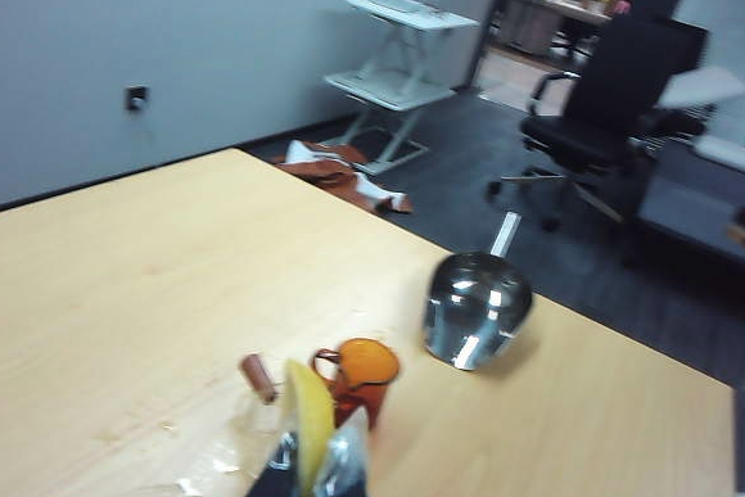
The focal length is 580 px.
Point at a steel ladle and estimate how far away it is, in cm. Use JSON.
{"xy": [477, 306], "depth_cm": 67.2}
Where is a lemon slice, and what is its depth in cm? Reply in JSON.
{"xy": [308, 419], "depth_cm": 9.7}
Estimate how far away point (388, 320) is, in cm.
65.5
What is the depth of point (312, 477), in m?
0.090
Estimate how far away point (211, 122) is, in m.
2.514
